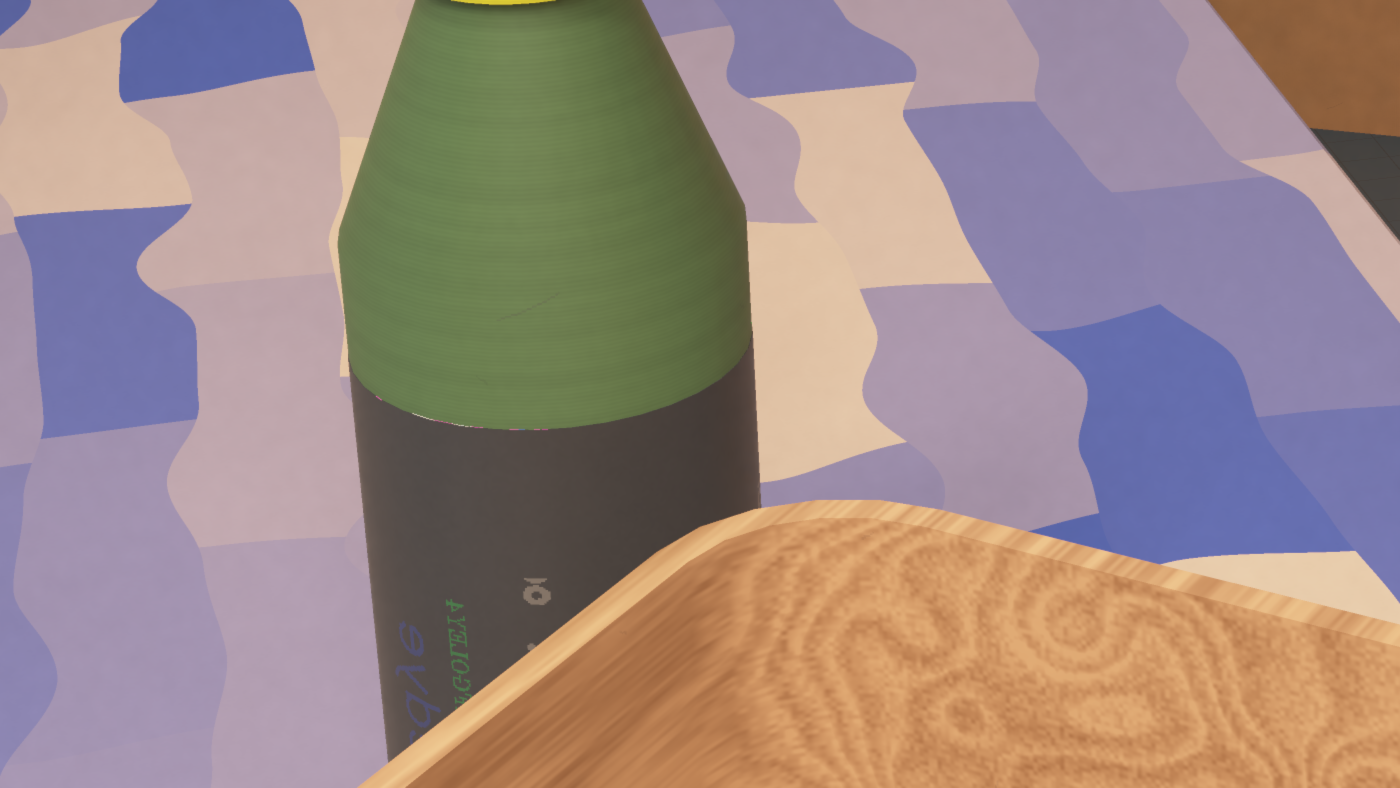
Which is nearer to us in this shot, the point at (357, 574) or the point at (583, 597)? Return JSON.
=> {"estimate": "point at (583, 597)"}
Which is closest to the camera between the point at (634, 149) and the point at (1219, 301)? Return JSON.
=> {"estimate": "point at (634, 149)"}
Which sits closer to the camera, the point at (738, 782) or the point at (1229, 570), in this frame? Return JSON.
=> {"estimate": "point at (738, 782)"}
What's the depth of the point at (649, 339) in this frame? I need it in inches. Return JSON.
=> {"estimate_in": 18.6}
